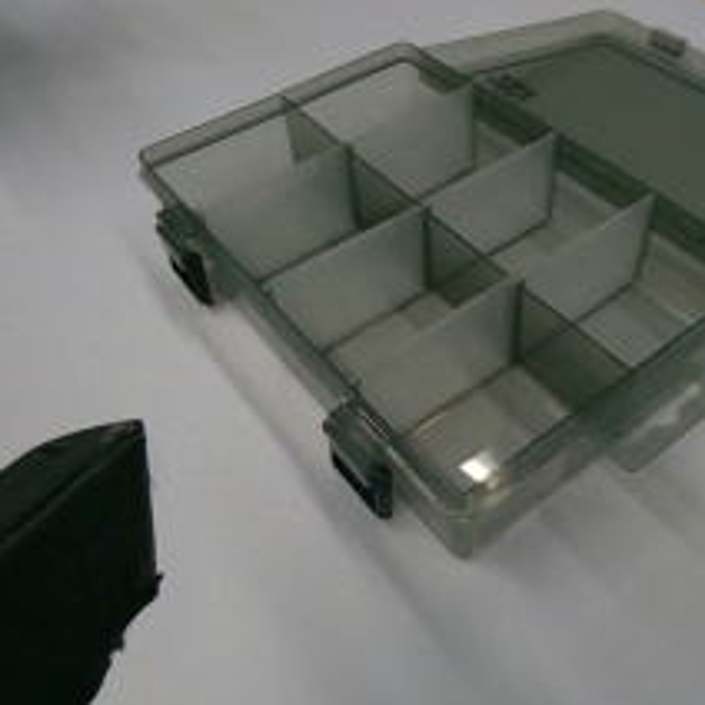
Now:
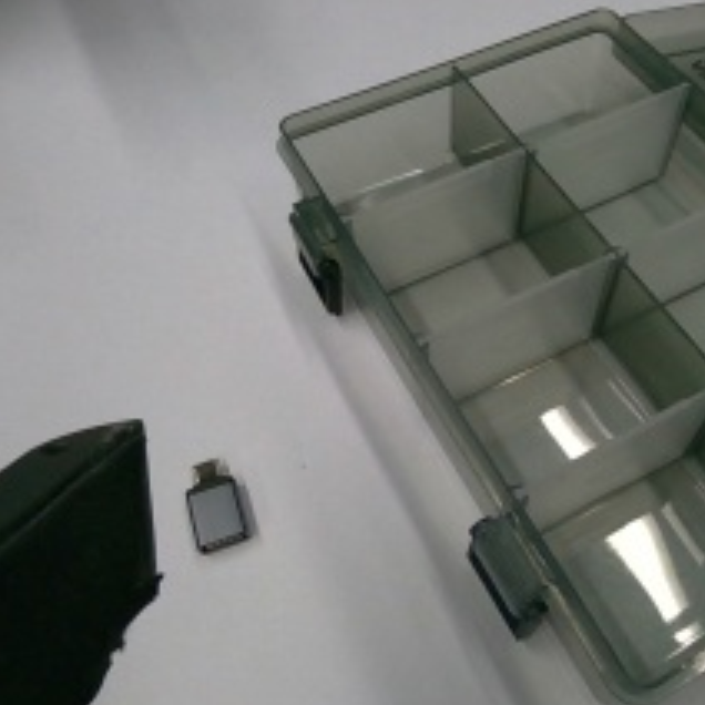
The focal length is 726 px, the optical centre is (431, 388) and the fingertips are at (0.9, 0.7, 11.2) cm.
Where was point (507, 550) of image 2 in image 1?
[348, 428]
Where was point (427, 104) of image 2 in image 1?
[266, 130]
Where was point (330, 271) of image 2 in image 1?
[193, 262]
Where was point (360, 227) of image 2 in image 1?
[213, 220]
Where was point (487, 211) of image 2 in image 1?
[325, 203]
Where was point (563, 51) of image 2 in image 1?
[376, 80]
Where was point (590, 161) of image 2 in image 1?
[405, 154]
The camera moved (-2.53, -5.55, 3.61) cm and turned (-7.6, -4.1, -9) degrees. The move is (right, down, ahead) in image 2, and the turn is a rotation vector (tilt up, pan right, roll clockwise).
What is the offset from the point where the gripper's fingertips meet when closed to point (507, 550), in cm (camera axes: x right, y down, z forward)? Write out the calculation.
Match in image 1: (348, 428)
Lens distortion: small
With the camera's turn undone = (348, 428) rotated by (7.6, 4.1, 9) degrees = (402, 323)
Shift in y = 323 - 550 = -227 px
Pixels from centre = 323 - 388 = -65 px
Depth = (focal length × move down - pixels from centre × move ahead) / shift = (726 × (-5.55) - (-65) × 3.61) / (-227) = (-4029.3 - (-234.65)) / (-227) = -3794.65 / (-227) = 16.7 cm
Right of the camera = (x - centre x) × depth / focal length = (507 - 431) × 16.7 / 726 = 1.7 cm
Down from the camera = (y - centre y) × depth / focal length = (550 - 388) × 16.7 / 726 = 3.7 cm
Offset = (right, down, depth) - fingertips = (1.7, 3.7, 16.7) - (0.9, 0.7, 11.2) = (0.8, 3.0, 5.5) cm
Between the fingers? no
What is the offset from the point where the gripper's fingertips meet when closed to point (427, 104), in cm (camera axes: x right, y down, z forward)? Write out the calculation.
Match in image 1: (266, 130)
Lens distortion: small
With the camera's turn undone = (266, 130) rotated by (7.6, 4.1, 9) degrees = (363, -1)
Shift in y = -1 - 104 = -105 px
Pixels from centre = -1 - 388 = -389 px
Depth = (focal length × move down - pixels from centre × move ahead) / shift = (726 × (-5.55) - (-389) × 3.61) / (-105) = (-4029.3 - (-1404.29)) / (-105) = -2625.01 / (-105) = 25.0 cm
Right of the camera = (x - centre x) × depth / focal length = (427 - 431) × 25.0 / 726 = -0.1 cm
Down from the camera = (y - centre y) × depth / focal length = (104 - 388) × 25.0 / 726 = -9.8 cm
Offset = (right, down, depth) - fingertips = (-0.1, -9.8, 25.0) - (0.9, 0.7, 11.2) = (-1.0, -10.5, 13.8) cm
Between the fingers? no
